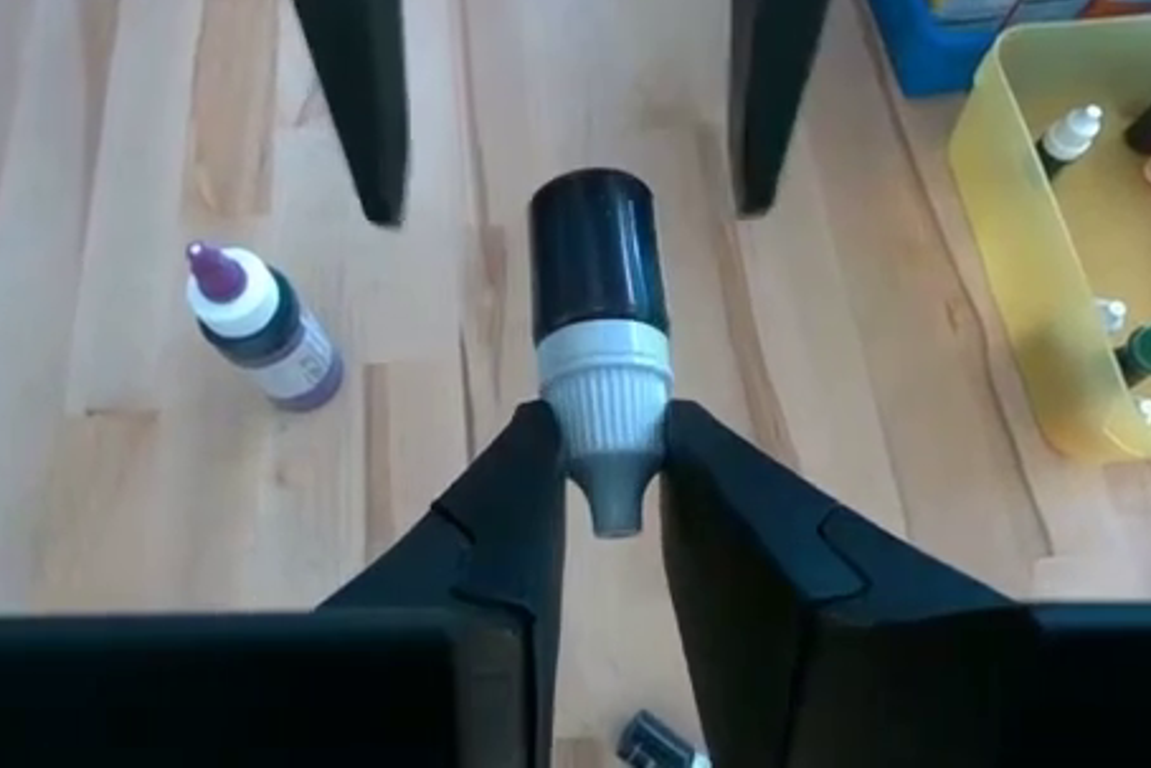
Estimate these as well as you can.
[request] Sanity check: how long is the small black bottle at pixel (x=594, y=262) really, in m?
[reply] around 0.051m
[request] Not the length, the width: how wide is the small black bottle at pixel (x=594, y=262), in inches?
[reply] around 0.7in
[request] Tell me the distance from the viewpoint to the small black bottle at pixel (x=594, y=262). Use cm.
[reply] around 11.0cm
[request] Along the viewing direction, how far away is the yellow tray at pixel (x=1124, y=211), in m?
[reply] around 0.388m
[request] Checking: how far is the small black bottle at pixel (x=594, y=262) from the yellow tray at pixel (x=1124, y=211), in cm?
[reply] around 38.8cm
